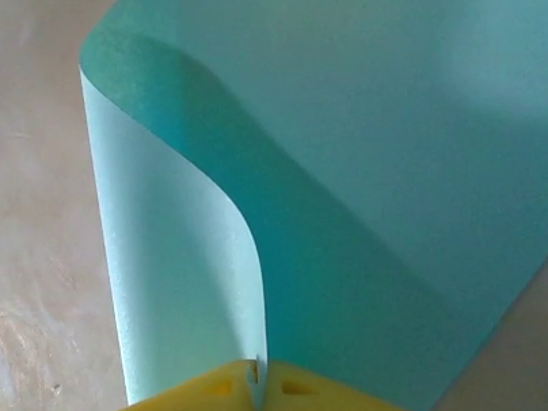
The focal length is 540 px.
If I'm looking through this camera, how far away is the point at (269, 124)? Round it. Reply in plain English.
=> The depth is 10 centimetres.
I need to know if the point at (282, 330) is closer than 13 centimetres to the camera. Write 1 for yes and 0 for no.
=> 1
Please report the distance between the lens and the point at (330, 53). Round it. Reply in plain English.
=> Looks like 10 centimetres.
The point at (467, 201) — depth? Round it. Reply in plain English.
=> It's roughly 9 centimetres from the lens.
What's the depth of the point at (187, 259) in this frame? Round it. Reply in plain English.
=> Looks like 11 centimetres.
Can you tell how far the point at (361, 388) is from the camera? Round it. Reply in plain English.
=> Maybe 10 centimetres.
Need depth of the point at (288, 217) from the camera. Round it. Reply in plain English.
=> The depth is 10 centimetres.
